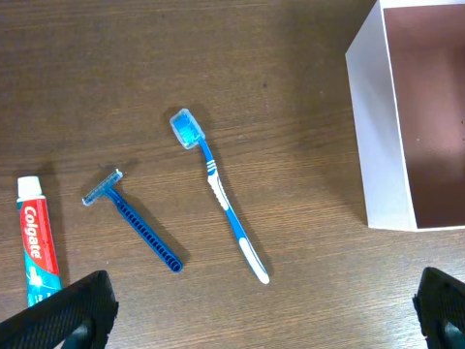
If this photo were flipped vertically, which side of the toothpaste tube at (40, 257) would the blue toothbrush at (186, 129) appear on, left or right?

right

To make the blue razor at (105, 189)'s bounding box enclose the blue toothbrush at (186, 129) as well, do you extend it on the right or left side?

right

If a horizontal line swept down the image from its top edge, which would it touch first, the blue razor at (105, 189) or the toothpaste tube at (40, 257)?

the blue razor

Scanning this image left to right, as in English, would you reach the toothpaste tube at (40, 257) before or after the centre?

before

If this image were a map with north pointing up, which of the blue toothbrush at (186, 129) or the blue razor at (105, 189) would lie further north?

the blue toothbrush

